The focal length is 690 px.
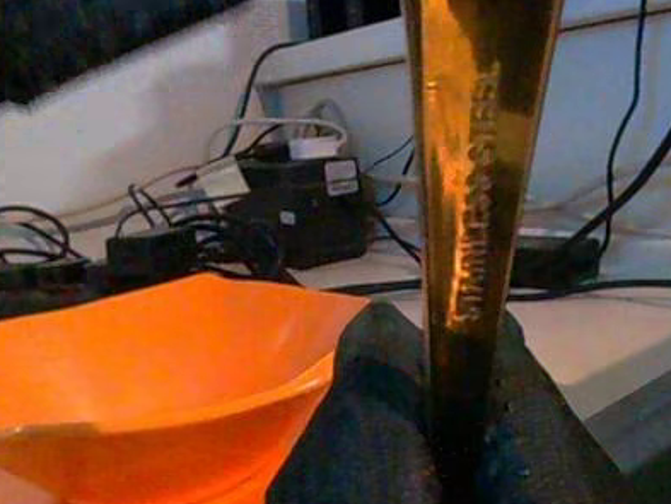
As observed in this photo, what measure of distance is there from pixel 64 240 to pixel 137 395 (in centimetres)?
46.9

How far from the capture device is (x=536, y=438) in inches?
2.53

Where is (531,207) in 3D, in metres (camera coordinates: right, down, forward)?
(0.161, -0.036, 0.551)

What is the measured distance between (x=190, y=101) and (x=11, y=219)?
0.789ft

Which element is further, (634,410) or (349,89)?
(349,89)

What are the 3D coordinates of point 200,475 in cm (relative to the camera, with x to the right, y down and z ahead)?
(-4.6, 7.8, 23.8)

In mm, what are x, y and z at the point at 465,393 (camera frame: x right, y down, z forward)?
(13, 14, 68)

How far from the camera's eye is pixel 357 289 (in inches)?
21.52

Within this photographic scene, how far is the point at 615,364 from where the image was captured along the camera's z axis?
360mm

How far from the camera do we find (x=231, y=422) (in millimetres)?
213

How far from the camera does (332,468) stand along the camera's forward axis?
62mm

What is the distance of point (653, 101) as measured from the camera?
17.99 inches

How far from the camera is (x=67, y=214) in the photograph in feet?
2.505

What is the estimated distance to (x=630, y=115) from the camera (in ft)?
1.524

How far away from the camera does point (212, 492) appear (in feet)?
0.838

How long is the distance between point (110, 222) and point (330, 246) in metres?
0.267

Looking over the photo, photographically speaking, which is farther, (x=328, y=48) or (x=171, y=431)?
(x=328, y=48)

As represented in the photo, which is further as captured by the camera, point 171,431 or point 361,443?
point 171,431

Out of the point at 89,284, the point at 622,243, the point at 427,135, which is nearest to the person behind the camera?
the point at 427,135

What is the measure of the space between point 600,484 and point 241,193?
659mm

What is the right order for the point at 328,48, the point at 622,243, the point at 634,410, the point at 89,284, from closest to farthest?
1. the point at 634,410
2. the point at 622,243
3. the point at 89,284
4. the point at 328,48

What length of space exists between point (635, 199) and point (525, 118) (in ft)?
1.557

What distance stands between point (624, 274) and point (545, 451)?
0.469 metres
